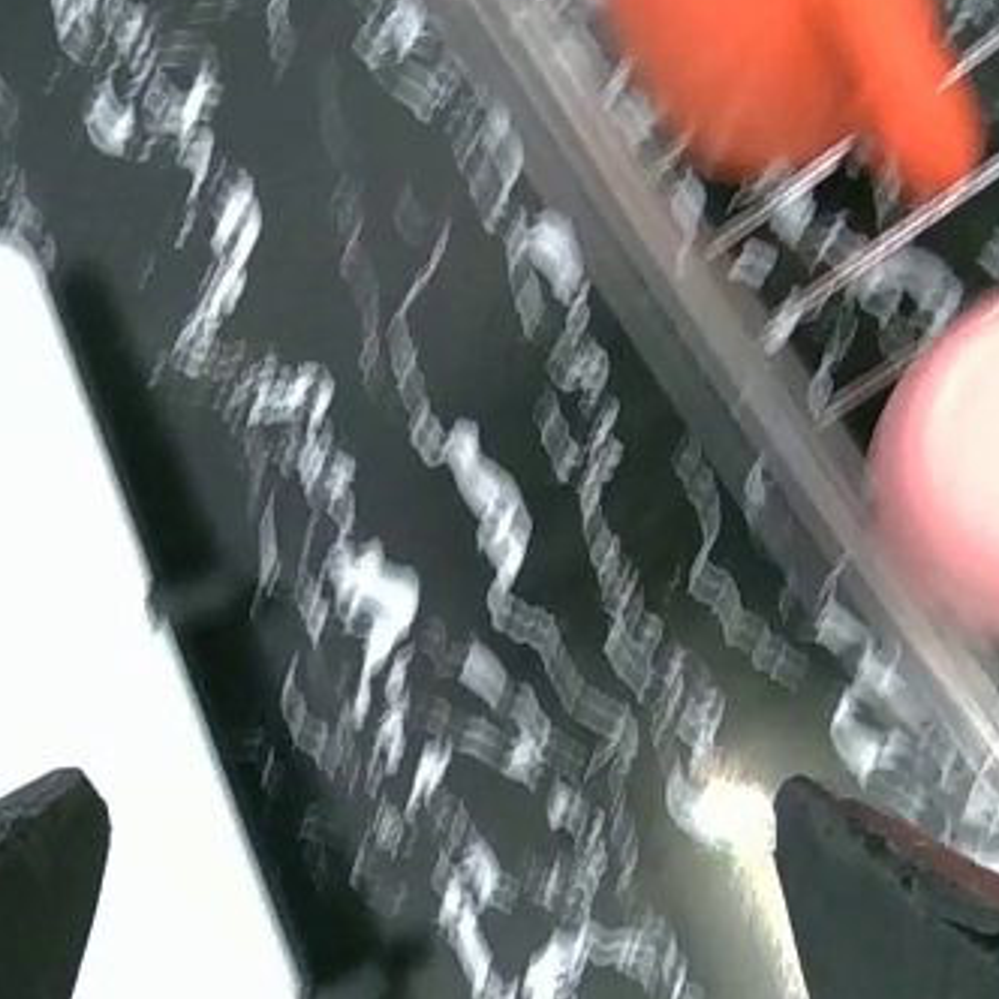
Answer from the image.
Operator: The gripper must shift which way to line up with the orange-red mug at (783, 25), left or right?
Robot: right
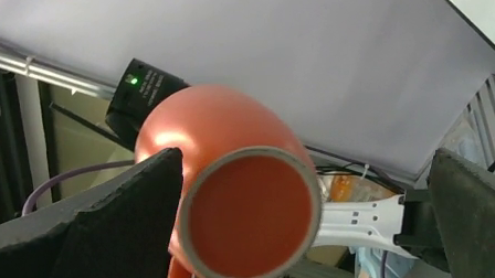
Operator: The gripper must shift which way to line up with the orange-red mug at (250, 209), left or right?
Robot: left
